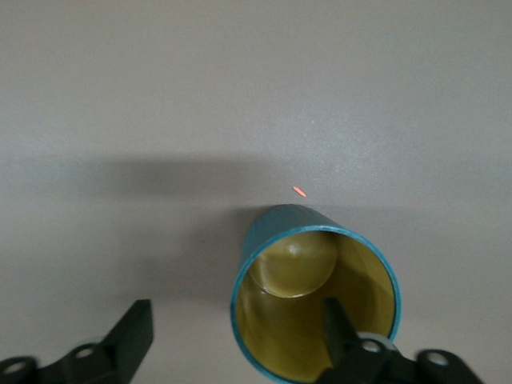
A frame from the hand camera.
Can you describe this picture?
A cup with a blue outside and a yellow inside is next to a black gripper on a plain grey surface, with a tiny orange mark nearby.
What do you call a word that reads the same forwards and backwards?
A palindrome
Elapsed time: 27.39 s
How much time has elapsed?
The elapsed time is 27.39 s.
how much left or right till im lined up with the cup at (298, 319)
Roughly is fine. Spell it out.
right by four centimetres
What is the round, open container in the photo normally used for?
Holding drinks
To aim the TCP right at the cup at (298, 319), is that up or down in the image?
down
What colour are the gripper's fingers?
The gripper's fingers are black.
